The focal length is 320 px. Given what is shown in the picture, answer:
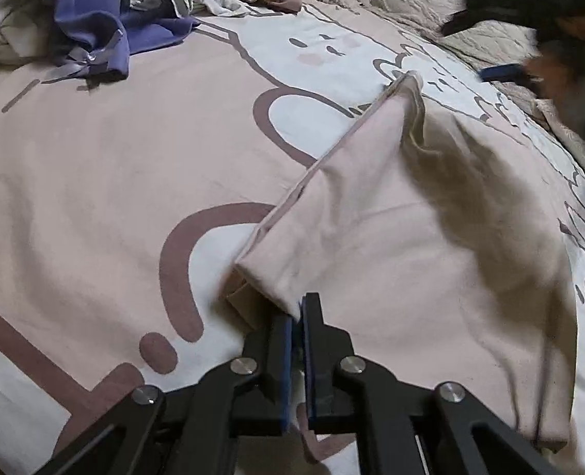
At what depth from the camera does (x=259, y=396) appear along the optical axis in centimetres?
7.1

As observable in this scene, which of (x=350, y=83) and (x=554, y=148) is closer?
(x=350, y=83)

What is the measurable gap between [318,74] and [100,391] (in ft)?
1.03

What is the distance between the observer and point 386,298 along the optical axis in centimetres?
14.1

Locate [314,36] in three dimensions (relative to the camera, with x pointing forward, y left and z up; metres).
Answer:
(0.372, -0.031, 0.276)

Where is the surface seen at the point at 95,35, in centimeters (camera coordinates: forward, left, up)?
(16.0, 14.2, 14.3)

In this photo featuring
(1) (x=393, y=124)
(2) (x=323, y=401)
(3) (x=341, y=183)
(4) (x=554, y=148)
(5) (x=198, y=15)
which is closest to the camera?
(2) (x=323, y=401)

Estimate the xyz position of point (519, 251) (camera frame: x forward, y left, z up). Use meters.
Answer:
(0.176, -0.155, -0.012)

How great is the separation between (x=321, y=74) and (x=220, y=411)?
0.31 m

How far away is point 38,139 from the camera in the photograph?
0.12m

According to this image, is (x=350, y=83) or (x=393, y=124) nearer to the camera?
(x=393, y=124)

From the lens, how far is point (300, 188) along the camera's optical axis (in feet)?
0.50

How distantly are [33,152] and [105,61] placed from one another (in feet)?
0.28

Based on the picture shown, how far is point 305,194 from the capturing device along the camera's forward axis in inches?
5.79

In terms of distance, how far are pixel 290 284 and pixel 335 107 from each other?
0.19m

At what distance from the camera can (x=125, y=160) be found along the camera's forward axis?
0.14 m

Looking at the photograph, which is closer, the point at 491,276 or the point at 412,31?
the point at 491,276

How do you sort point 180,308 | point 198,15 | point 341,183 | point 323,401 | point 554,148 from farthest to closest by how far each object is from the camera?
point 554,148
point 198,15
point 341,183
point 180,308
point 323,401

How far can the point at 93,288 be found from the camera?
97 millimetres

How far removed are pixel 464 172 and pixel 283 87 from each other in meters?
0.16

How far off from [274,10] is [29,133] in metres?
0.42

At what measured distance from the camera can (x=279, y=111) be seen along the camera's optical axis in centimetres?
21.6

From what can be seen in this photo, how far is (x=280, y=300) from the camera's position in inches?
4.34
